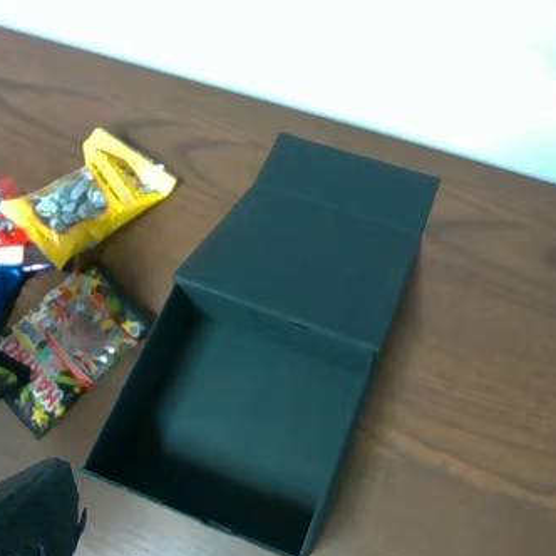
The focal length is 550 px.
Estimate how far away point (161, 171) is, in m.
0.62
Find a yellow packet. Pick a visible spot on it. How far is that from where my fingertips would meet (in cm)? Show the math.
Where the fingertips would meet: at (332, 498), depth ~ 9.5 cm
Yellow packet: at (67, 215), depth ~ 57.5 cm
Ahead = object depth - fingertip depth = 57.5 - 9.5 = 48.0 cm
Right of the fingertips ~ -28.2 cm
Down from the fingertips ~ -12.3 cm
Distance = sqrt(ahead**2 + right**2 + down**2) = sqrt(48.0**2 + (-28.2)**2 + (-12.3)**2) = 57.0 cm
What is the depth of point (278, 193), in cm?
62.0
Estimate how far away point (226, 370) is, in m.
0.55
